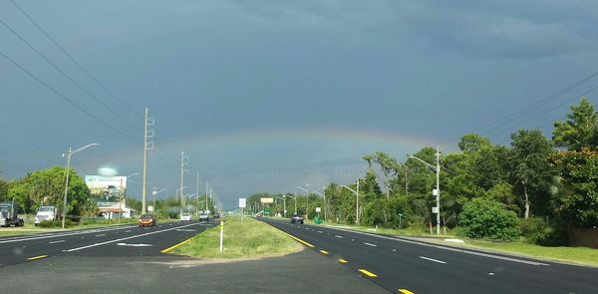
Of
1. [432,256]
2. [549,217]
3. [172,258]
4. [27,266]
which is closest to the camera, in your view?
[27,266]

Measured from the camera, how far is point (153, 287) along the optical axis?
1287 cm

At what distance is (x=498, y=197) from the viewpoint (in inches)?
2717

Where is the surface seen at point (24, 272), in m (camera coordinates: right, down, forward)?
(-7.66, 3.50, 15.76)

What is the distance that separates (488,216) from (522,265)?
30.4 m

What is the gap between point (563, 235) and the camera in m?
41.6

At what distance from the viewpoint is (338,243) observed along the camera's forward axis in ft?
119

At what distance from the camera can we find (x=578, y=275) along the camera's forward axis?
18344 mm

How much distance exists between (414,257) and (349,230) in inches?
1873

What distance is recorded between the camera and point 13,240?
3512 cm

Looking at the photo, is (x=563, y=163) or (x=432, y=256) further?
(x=563, y=163)

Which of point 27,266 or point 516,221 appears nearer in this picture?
point 27,266

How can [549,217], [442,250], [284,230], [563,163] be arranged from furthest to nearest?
[284,230] > [549,217] > [563,163] > [442,250]

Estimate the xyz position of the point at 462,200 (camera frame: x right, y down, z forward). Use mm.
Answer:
(21894, 7187, 75438)

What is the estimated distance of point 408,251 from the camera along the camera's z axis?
2994cm

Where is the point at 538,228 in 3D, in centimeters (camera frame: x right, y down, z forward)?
(1978, 675, 4662)

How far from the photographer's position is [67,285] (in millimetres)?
12945

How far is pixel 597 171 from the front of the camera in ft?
121

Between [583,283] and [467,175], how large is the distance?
216ft

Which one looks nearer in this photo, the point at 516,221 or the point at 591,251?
the point at 591,251

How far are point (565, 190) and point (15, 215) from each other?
62.8 m

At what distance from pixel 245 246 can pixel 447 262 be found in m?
11.1

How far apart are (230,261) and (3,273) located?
7.61m
